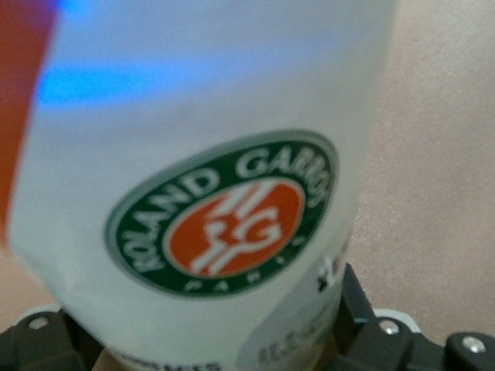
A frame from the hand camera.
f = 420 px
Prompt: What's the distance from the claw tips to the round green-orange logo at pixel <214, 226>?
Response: 10.6 centimeters.

